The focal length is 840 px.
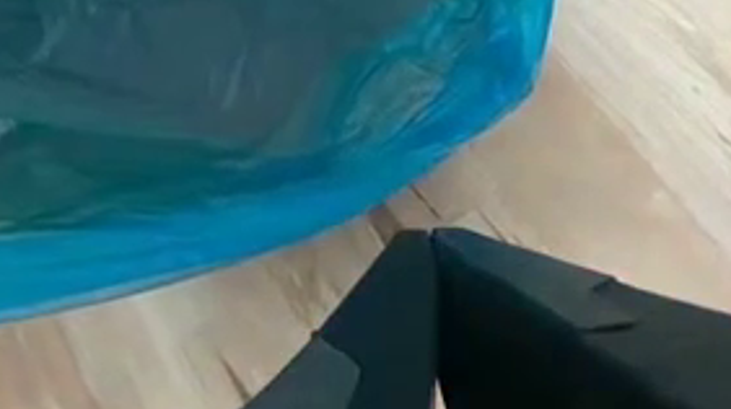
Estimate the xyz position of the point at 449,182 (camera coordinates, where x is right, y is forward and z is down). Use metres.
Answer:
(0.030, 0.300, -0.008)

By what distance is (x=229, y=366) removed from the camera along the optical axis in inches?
12.00

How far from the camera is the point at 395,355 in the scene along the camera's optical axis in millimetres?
73

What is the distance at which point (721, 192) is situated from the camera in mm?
273

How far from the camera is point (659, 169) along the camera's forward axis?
28.0 cm

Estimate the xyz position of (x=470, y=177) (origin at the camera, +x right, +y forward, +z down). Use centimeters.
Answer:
(3.7, 29.8, -1.0)

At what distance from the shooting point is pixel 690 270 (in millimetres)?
270

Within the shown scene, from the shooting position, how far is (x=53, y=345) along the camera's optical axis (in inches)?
12.89

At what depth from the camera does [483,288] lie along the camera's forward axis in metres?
0.087

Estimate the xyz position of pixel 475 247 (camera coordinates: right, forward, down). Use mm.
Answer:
(13, 99, 5)

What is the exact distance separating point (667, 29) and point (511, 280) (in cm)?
23.9

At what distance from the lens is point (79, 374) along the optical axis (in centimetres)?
32.1

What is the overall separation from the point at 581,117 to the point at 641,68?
0.027 meters

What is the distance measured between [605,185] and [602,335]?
23.0 cm

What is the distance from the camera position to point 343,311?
82mm
